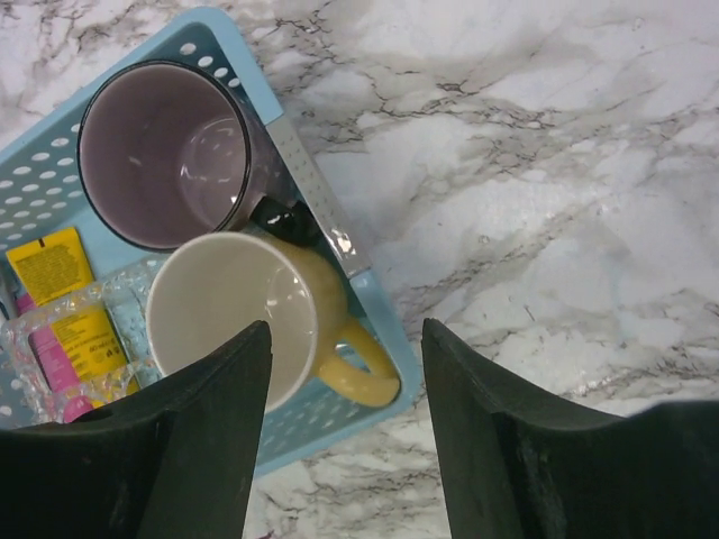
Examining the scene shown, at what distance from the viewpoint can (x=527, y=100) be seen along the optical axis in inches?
9.95

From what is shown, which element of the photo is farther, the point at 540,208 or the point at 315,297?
the point at 540,208

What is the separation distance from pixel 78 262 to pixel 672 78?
1.281ft

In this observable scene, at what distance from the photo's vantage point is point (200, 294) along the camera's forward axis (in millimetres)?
207

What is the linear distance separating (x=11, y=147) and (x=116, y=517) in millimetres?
244

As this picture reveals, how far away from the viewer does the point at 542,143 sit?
0.832 feet

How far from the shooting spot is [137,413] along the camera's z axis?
74mm

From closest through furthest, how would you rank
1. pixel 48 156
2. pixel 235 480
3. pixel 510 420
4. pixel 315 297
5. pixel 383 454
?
pixel 510 420 < pixel 235 480 < pixel 315 297 < pixel 48 156 < pixel 383 454

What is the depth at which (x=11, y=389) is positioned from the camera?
1.027 ft

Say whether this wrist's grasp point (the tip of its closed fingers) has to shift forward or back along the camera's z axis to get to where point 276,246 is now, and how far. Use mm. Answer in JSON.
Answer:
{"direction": "forward", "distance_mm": 36}

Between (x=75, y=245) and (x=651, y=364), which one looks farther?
(x=75, y=245)

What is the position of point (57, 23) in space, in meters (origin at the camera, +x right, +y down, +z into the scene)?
(-0.214, -0.175, 0.305)

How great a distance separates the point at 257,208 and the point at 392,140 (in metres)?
0.105

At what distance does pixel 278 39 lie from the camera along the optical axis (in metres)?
0.277

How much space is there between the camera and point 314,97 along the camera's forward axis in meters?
0.276

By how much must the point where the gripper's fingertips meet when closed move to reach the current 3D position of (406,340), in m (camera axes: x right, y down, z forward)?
(0.025, 0.011, 0.047)

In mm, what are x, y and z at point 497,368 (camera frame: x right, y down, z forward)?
(30, 21, 98)

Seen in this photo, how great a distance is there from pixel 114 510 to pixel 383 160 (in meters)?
0.240

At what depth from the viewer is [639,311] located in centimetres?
25.3

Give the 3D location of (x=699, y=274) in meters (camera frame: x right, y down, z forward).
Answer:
(0.190, 0.001, 0.246)

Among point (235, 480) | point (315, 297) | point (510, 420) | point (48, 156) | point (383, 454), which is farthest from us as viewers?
point (383, 454)

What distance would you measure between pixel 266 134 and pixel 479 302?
0.513 ft

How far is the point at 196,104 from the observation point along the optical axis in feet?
0.783

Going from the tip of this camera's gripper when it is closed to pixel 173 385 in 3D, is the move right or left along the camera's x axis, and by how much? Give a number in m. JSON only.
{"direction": "left", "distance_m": 0.033}

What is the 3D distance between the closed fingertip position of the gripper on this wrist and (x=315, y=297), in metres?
0.038

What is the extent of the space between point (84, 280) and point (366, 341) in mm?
223

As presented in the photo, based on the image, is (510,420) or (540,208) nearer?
(510,420)
